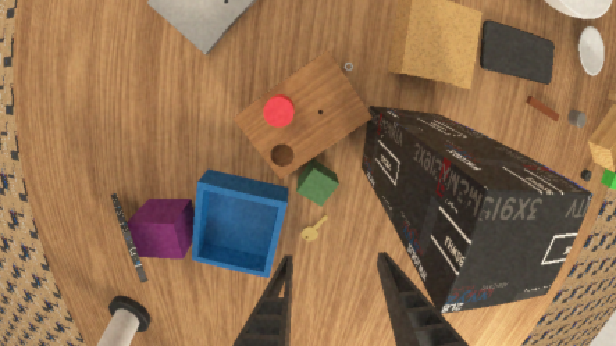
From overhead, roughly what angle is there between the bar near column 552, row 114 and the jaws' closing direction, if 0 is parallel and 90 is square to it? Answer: approx. 18°
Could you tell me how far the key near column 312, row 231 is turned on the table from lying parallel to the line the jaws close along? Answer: approx. 49°
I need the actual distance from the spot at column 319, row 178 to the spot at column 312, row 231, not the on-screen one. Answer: approx. 3.9 inches
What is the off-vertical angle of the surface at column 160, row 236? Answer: approx. 90°
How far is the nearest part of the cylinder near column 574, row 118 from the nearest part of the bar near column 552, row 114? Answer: approx. 1.3 inches
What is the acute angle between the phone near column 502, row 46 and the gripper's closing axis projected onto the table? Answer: approx. 4°
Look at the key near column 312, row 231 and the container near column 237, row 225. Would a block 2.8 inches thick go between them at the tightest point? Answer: no
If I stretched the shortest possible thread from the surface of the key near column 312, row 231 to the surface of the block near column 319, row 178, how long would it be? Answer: approx. 1.3 inches
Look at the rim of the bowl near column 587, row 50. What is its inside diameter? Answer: approx. 2.9 inches
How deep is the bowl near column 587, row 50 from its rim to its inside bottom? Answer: approx. 0.8 inches
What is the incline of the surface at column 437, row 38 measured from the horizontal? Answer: approx. 0°
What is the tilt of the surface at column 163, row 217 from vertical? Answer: approx. 2°
